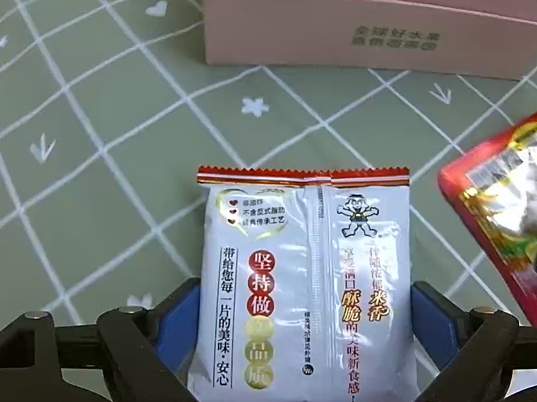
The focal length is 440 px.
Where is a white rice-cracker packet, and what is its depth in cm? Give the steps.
Pixel: (304, 281)
Edge pixels: (201, 288), (409, 289)
Apparent size = sqrt((409 - 201)^2 + (289 - 288)^2) = 208 px
Physical size ≈ 7.0 cm
Distance from the camera = focal length * physical size / apparent size = 440 * 7.0 / 208 = 14.8 cm
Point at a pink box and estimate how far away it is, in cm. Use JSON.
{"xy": [285, 11], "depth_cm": 19.6}
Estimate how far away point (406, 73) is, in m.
0.239
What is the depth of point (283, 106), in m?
0.215
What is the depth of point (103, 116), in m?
0.197
